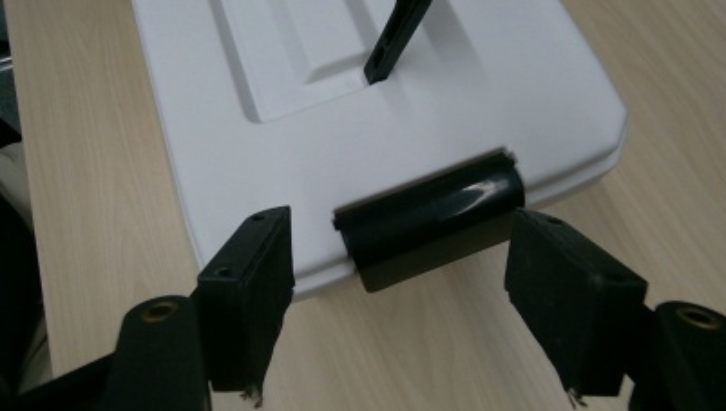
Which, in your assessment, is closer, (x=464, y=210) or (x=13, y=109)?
(x=464, y=210)

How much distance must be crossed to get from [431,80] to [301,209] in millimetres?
73

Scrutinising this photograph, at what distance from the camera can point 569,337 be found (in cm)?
7.6

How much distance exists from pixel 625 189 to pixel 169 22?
314 mm

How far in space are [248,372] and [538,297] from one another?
62mm

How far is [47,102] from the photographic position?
335 millimetres

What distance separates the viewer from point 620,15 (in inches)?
13.19

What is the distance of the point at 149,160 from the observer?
1.037 ft

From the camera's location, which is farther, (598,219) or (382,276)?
(598,219)

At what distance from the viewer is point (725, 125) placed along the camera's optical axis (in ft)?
1.005

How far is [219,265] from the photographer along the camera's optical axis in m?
0.072

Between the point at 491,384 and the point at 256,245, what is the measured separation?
0.768 ft

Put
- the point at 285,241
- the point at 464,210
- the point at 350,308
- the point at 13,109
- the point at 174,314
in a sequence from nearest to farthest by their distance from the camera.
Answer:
the point at 174,314 < the point at 285,241 < the point at 464,210 < the point at 350,308 < the point at 13,109

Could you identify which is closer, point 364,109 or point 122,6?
point 364,109

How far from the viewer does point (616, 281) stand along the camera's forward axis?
0.219ft

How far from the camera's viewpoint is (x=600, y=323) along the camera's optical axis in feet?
0.225

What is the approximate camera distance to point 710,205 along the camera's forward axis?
28.8 centimetres

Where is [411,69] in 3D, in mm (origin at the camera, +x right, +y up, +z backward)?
(20, 55, -159)

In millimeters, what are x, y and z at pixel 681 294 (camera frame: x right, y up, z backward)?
(220, -61, -271)

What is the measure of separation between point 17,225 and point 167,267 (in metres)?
0.220

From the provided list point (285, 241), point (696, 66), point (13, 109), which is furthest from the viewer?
point (13, 109)

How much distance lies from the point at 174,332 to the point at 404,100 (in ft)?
0.398

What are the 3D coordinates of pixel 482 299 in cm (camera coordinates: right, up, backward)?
(8.3, -6.5, -27.3)
